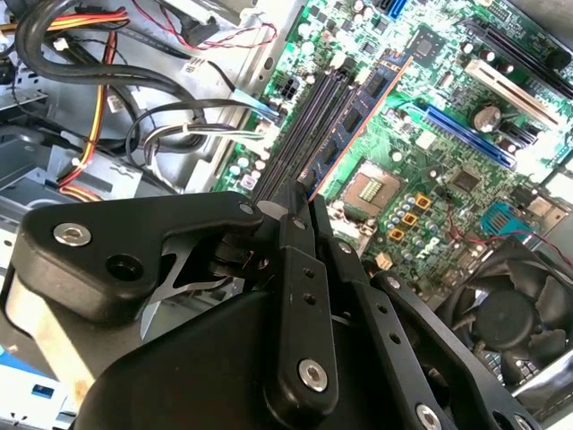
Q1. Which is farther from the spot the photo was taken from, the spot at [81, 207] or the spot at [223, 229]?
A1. the spot at [223, 229]

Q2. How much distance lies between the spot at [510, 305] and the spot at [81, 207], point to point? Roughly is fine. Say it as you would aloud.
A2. twenty-seven centimetres

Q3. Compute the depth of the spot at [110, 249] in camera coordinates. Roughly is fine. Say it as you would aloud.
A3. seven centimetres

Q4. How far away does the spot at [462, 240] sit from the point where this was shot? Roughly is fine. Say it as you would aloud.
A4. thirty-three centimetres

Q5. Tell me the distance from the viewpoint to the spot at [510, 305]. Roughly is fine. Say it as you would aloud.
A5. twenty-five centimetres

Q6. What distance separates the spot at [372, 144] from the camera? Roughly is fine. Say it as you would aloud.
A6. twenty-nine centimetres

